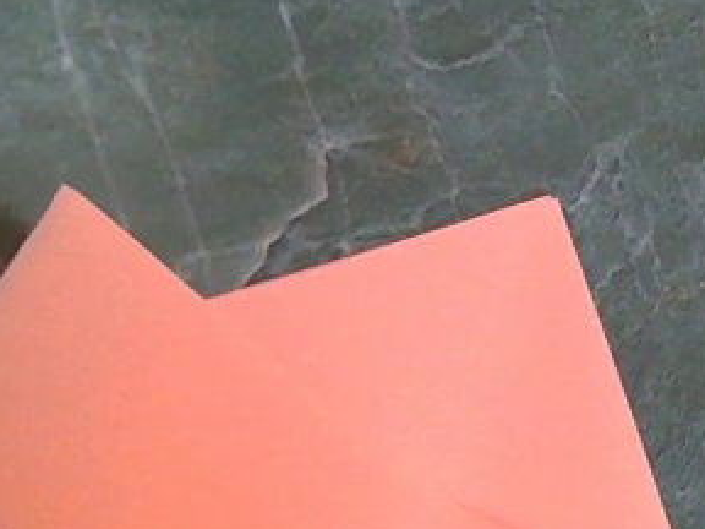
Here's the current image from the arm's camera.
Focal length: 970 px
the spot at pixel (172, 246) vs the spot at pixel (630, 324) farther = The spot at pixel (630, 324).
3D distance between the spot at pixel (211, 128) and the spot at pixel (574, 375) = 6 cm.
d_depth(the spot at pixel (574, 375), the spot at pixel (211, 128)) = 4 cm.
the spot at pixel (285, 52) range from camera = 9 cm.
viewer distance to the spot at pixel (414, 290) = 10 cm.
the spot at pixel (466, 253) camera distance = 10 cm.
